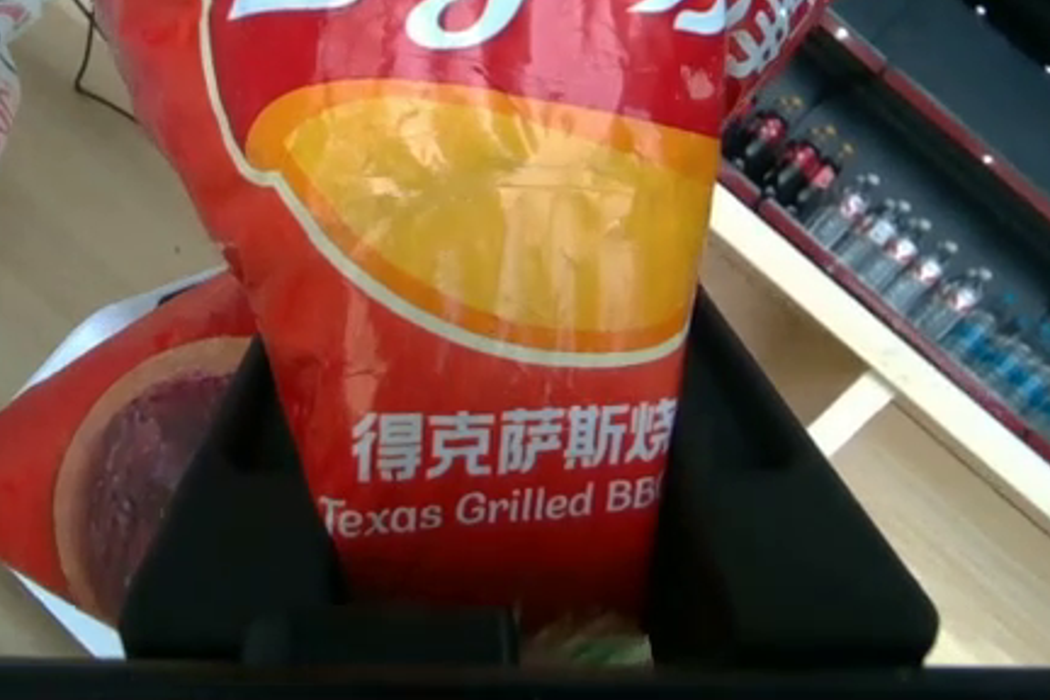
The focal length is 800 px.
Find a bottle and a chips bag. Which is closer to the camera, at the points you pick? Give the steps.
Bottle: pixel (832, 219), depth ~ 222.8 cm
Chips bag: pixel (120, 409), depth ~ 10.0 cm
Depths: 10.0 < 222.8
Closer to the camera: chips bag
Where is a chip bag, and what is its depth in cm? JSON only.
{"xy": [465, 207], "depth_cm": 6.7}
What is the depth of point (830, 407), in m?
0.392
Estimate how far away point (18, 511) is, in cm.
9.8
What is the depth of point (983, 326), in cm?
217.9
